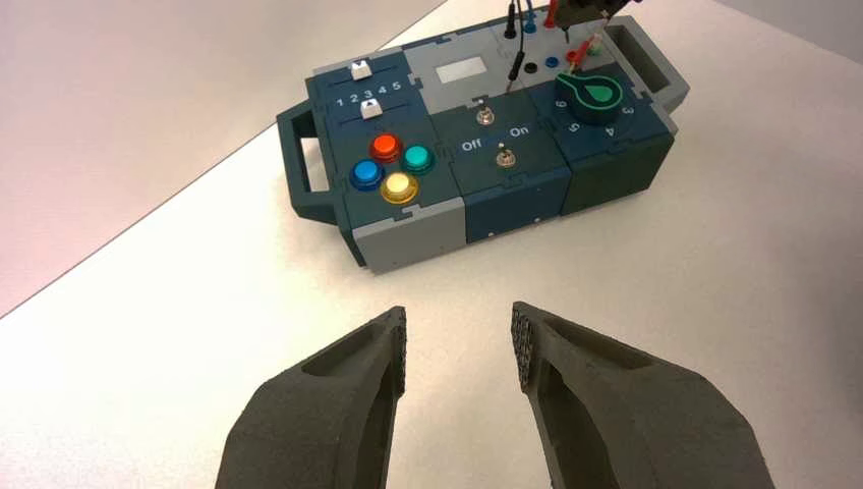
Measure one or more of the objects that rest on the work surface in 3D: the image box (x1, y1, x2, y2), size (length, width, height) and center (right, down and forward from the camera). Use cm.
1. control panel box: [277, 16, 689, 272], [38.2, 21.7, 10.6], [4.9, -11.7, 45.6] cm

